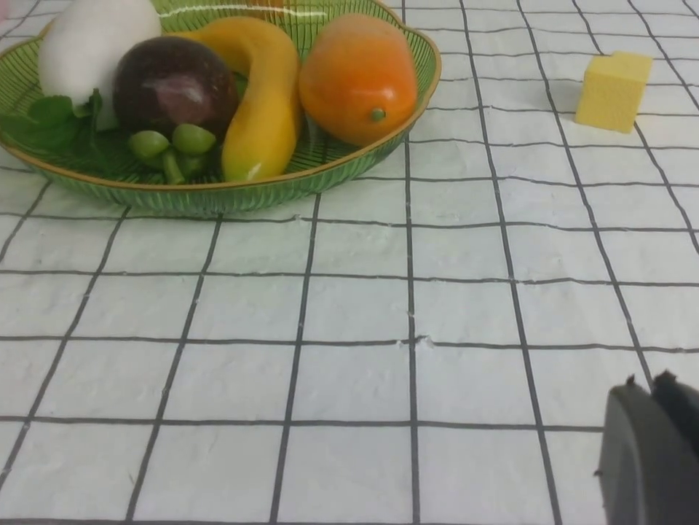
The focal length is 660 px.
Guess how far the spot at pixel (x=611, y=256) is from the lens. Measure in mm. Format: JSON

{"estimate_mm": 319}

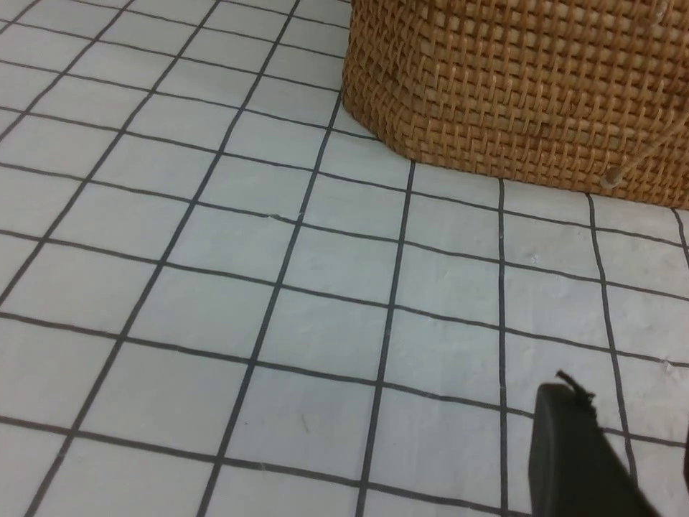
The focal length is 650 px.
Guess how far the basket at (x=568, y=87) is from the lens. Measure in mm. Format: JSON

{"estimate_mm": 302}

